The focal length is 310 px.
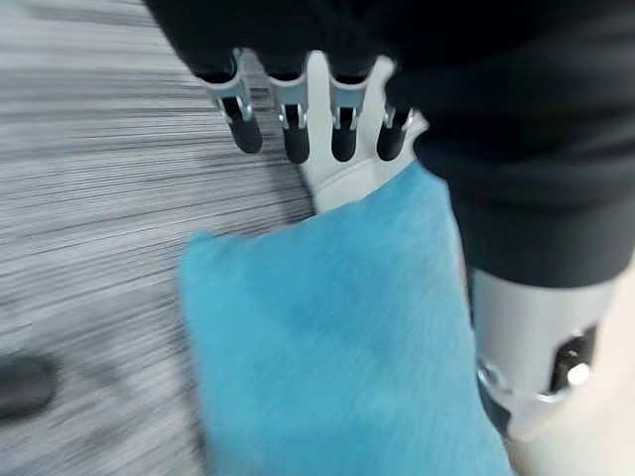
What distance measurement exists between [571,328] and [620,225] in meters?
0.02

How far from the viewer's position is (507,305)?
0.213ft

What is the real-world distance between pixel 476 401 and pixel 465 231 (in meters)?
0.12

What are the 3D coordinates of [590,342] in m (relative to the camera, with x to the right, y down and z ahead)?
(0.053, 0.017, 0.062)

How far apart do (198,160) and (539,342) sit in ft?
2.18

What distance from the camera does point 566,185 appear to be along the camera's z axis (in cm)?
4.9

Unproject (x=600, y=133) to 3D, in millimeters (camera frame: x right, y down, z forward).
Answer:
(40, -18, 45)

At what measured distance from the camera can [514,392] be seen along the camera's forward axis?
7.2 centimetres

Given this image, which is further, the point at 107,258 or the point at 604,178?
the point at 107,258

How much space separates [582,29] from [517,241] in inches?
1.28

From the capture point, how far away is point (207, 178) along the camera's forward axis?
618 mm

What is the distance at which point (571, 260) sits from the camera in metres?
0.06

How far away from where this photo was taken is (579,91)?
43mm

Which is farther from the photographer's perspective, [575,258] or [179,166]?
[179,166]

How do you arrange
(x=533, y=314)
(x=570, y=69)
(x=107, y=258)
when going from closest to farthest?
(x=570, y=69) → (x=533, y=314) → (x=107, y=258)

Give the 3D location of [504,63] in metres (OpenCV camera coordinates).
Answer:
(0.026, -0.028, 0.045)

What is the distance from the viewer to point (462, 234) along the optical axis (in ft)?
0.22

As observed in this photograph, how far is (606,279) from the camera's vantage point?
5.6cm

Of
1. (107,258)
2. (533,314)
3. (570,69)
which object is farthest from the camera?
(107,258)

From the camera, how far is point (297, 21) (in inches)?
2.55

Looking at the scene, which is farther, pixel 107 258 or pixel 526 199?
pixel 107 258
